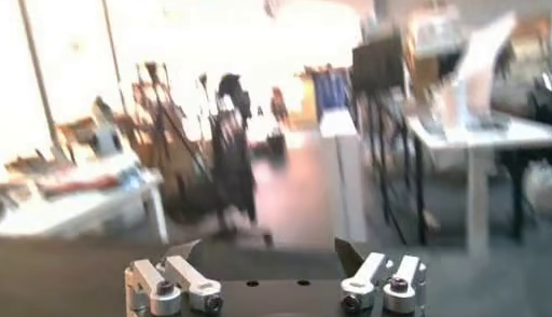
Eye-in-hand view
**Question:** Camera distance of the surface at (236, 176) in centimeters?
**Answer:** 222.8

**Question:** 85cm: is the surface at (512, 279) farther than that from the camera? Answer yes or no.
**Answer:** no

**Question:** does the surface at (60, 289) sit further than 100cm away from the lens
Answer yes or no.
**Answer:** no

